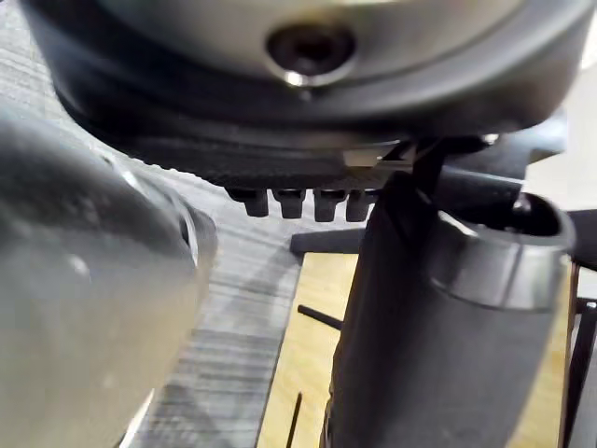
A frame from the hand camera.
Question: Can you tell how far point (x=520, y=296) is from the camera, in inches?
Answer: 1.7

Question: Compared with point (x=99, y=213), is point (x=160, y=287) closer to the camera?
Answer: No.

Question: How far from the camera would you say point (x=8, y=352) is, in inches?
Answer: 2.7

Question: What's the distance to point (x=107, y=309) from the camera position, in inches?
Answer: 4.0

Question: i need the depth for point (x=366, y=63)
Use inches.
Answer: 1.6

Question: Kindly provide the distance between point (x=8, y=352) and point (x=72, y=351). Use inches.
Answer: 0.8

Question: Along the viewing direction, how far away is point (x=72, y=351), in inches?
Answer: 3.4

